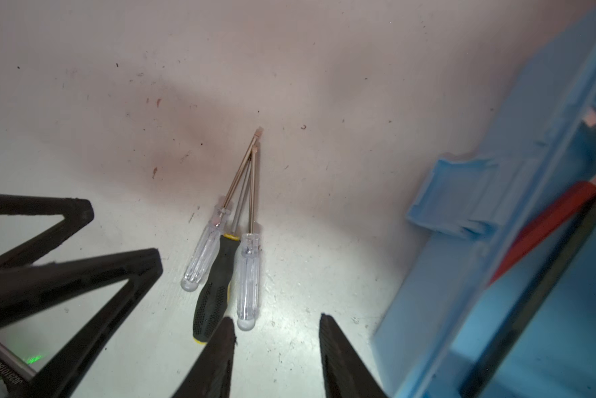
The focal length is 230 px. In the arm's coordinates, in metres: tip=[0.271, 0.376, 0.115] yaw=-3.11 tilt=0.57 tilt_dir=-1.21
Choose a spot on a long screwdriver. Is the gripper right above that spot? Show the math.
Long screwdriver: pixel (206, 250)
Where the gripper would land: (294, 272)
Offset right in the image ≈ -0.074 m
Offset up in the image ≈ 0.017 m
Image right, in the arm's axes = (cos(yaw), sin(yaw)) = (cos(-3.11), sin(-3.11)) = (-1.000, -0.032)
Image up, in the arm's axes = (-sin(yaw), cos(yaw)) = (0.032, -1.000)
Move = offset right × image right + offset up × image up = -0.074 × (-1.000, -0.032) + 0.017 × (0.032, -1.000) = (0.075, -0.015) m
New position = tip + move = (0.271, 0.376) + (0.075, -0.015) = (0.346, 0.361) m
Distance to move = √(0.075² + (-0.015)²) = 0.076 m
Lined up (within 0.02 m)? 0.076 ≥ 0.02, so no
